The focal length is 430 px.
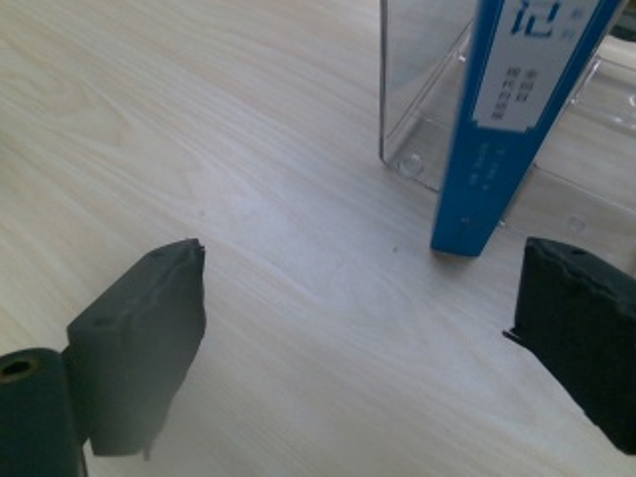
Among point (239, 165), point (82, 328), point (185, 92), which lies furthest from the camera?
point (185, 92)

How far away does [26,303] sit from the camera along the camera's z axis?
0.941 ft

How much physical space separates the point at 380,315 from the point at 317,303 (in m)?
0.037

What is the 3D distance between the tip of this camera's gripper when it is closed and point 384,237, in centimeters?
15.2

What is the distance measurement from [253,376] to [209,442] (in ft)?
0.135

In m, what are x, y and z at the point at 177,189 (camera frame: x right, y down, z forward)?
(-0.096, -0.034, 0.299)

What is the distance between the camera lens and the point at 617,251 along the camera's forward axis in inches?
9.30

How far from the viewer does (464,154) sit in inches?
6.20

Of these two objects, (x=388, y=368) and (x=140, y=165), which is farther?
(x=140, y=165)

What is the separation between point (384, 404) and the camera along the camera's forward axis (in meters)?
0.227

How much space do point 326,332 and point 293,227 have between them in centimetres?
7.0

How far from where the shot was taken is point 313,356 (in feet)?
0.795

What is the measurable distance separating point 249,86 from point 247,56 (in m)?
0.030

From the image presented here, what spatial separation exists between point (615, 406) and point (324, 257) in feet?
0.653

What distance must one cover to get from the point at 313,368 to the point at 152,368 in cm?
17.6

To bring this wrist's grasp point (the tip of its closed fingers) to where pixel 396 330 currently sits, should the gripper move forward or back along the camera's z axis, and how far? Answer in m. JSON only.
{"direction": "forward", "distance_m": 0.128}

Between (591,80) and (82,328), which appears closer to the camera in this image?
(82,328)

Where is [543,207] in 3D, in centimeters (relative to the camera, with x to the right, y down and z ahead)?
(13.3, -1.8, 25.2)

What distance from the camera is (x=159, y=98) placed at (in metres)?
0.334

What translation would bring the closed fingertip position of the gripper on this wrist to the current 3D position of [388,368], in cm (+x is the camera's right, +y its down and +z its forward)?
(2.8, 6.4, 12.1)

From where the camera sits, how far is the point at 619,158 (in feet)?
0.839

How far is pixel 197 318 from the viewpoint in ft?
0.301

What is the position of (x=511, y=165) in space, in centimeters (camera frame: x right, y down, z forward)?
(7.1, -2.7, 15.7)

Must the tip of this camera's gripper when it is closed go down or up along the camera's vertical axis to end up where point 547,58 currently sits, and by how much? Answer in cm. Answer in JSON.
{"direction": "up", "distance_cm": 5.3}

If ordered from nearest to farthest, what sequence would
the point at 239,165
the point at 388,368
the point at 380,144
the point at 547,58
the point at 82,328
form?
the point at 82,328 → the point at 547,58 → the point at 388,368 → the point at 380,144 → the point at 239,165

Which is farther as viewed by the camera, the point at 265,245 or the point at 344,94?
the point at 344,94

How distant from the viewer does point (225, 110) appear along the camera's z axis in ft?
1.044
